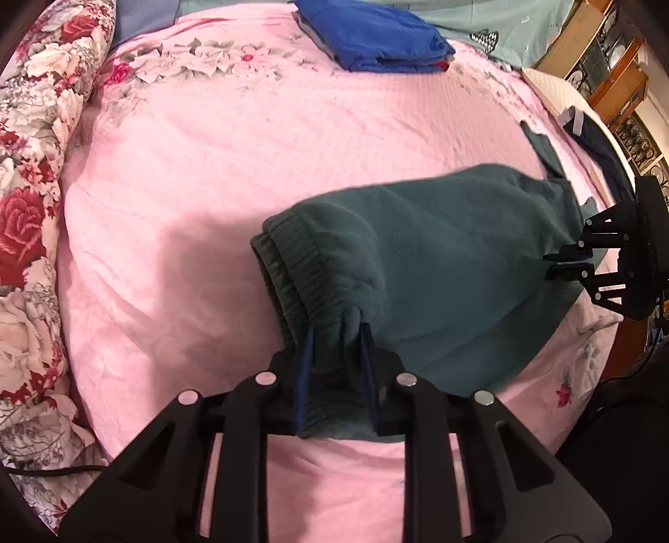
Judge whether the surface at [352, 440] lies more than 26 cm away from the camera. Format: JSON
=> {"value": false}
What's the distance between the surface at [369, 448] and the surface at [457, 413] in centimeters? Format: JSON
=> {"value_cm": 9.5}
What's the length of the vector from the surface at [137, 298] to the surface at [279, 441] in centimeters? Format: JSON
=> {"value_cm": 12.3}
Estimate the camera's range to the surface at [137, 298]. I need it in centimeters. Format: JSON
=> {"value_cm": 12.6}
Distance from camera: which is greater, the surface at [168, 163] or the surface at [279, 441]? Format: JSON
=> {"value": "surface at [168, 163]"}
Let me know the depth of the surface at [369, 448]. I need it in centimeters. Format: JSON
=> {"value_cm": 13.1}
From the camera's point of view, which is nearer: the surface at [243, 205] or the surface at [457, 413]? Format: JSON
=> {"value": "surface at [457, 413]"}
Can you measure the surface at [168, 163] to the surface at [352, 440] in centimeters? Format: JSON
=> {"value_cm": 23.9}
